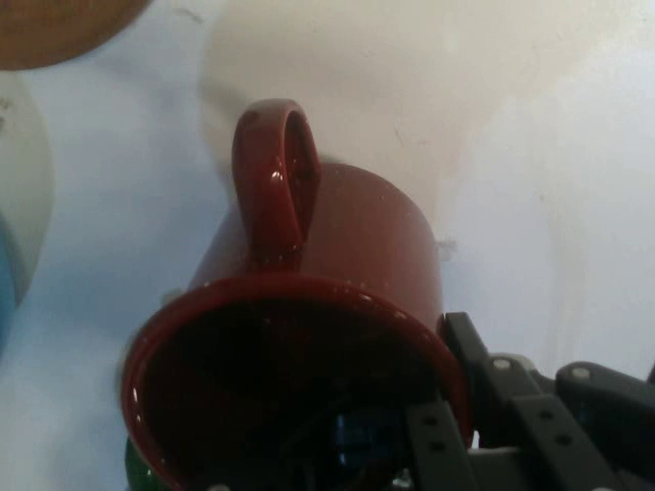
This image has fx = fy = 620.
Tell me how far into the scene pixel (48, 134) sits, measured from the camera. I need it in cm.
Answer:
26.3 cm
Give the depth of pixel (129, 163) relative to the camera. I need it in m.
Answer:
0.265 m
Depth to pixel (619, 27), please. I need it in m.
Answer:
0.241 m
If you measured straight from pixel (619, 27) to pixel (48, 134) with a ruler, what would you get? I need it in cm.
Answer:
23.4 cm
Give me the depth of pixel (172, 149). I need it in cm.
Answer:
26.3 cm
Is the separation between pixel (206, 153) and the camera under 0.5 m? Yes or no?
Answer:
Yes
